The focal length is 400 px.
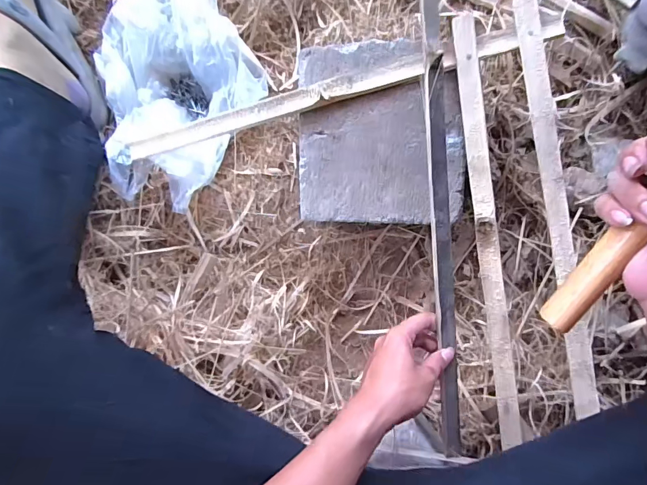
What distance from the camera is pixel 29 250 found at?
383mm

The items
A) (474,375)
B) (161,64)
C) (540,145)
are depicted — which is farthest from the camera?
(161,64)

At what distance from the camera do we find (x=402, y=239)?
551 millimetres

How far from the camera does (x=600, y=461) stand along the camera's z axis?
0.307m

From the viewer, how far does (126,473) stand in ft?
1.093

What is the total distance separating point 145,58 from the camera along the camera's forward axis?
0.577 metres

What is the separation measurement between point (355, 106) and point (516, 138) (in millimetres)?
207

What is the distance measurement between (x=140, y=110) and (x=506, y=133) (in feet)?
1.624

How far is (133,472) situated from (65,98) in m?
0.476

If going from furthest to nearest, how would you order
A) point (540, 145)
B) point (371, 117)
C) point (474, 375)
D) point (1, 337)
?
point (474, 375) > point (371, 117) > point (540, 145) > point (1, 337)

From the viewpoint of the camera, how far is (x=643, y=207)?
23.5 cm

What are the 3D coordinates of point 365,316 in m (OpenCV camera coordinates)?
(0.063, 0.106, 0.568)

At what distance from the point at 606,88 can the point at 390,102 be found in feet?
0.865

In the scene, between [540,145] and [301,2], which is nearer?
[540,145]

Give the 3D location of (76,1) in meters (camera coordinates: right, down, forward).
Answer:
(-0.355, -0.351, 0.607)

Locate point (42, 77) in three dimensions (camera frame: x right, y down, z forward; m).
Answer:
(-0.364, -0.217, 0.551)

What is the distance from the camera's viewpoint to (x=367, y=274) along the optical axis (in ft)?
1.865

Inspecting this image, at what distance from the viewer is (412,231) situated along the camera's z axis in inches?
21.51

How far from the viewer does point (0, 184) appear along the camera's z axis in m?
0.417

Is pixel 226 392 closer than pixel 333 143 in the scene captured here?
No

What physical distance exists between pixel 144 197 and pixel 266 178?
18.1cm

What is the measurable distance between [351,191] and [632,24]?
1.228 feet

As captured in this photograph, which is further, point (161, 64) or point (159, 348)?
point (161, 64)
